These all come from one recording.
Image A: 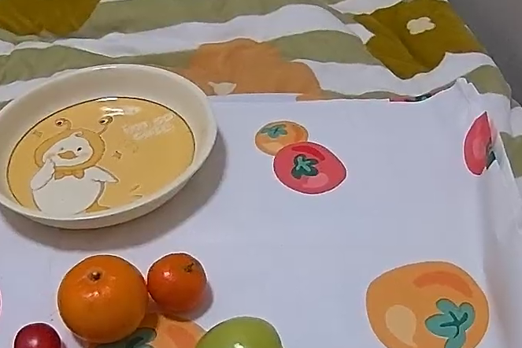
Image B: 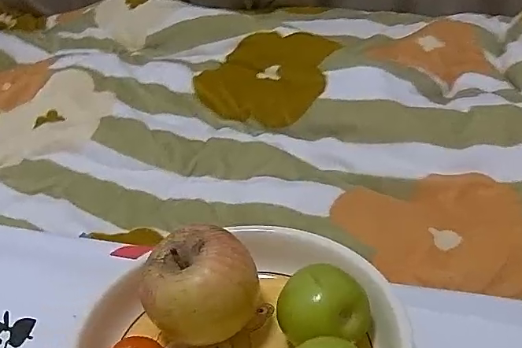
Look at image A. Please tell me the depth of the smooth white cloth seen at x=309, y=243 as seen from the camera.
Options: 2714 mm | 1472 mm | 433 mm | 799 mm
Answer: 433 mm
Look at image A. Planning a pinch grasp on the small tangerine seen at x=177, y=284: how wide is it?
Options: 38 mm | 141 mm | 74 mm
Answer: 38 mm
